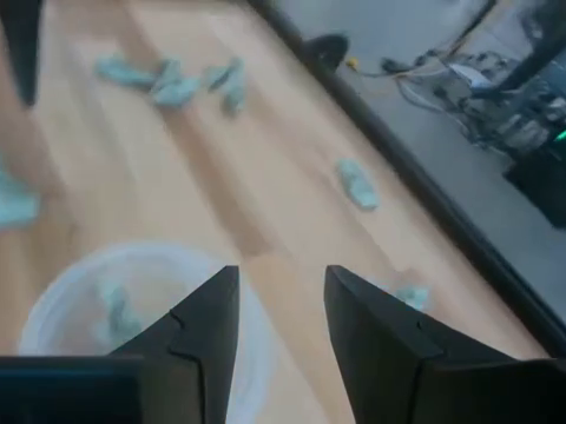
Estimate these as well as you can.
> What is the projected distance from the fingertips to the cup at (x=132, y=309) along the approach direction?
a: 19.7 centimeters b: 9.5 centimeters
b: 9.5 centimeters
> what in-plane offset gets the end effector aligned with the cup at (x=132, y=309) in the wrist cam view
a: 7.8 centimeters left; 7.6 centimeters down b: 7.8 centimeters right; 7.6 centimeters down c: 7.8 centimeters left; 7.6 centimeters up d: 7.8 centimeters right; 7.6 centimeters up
a: 7.8 centimeters left; 7.6 centimeters down
